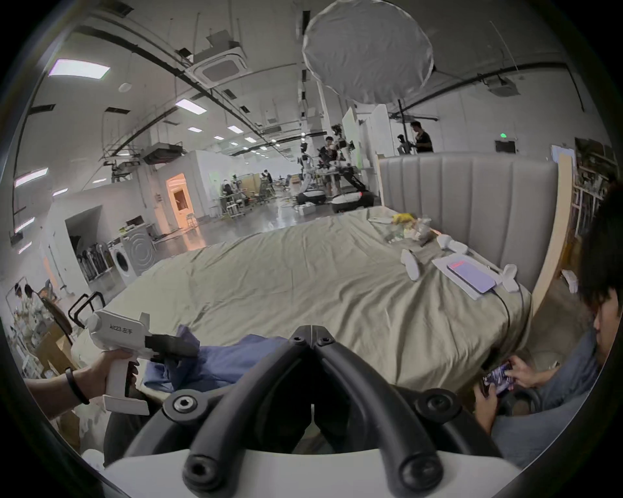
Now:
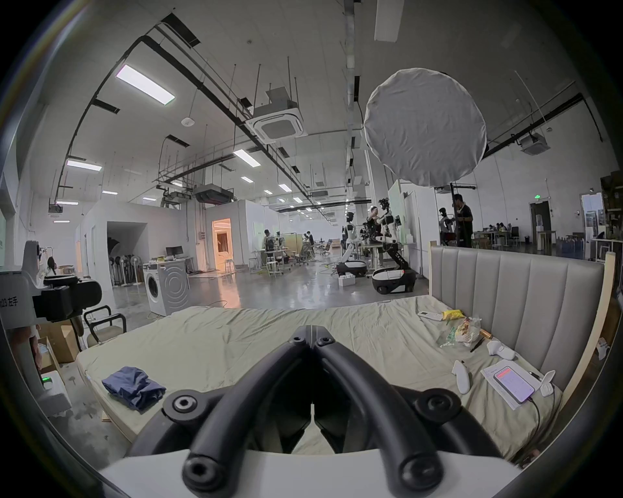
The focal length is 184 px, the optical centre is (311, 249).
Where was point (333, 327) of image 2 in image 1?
[287, 241]
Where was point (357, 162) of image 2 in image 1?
[310, 94]
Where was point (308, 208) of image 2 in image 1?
[262, 147]
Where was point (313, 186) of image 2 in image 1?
[265, 123]
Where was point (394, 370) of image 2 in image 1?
[343, 264]
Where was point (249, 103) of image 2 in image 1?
[188, 52]
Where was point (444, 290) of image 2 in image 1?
[393, 198]
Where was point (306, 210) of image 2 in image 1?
[261, 149]
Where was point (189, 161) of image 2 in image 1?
[131, 127]
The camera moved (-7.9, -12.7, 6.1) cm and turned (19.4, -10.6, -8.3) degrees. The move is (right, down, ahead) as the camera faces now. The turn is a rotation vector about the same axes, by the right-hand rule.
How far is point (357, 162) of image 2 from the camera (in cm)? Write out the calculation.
In image 1: (310, 94)
Lens distortion: too large to triangulate
Depth ~ 711.0 cm
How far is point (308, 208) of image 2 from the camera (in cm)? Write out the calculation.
In image 1: (262, 147)
Lens distortion: too large to triangulate
Depth ~ 775.4 cm
